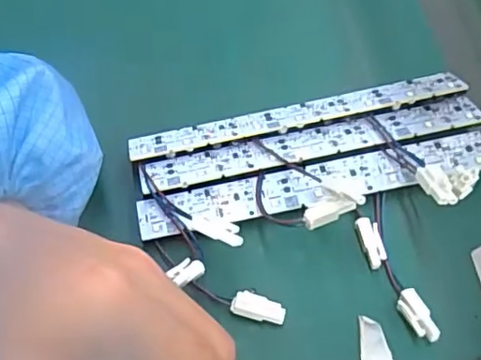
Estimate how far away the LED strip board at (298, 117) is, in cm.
31.7
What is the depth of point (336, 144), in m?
0.308
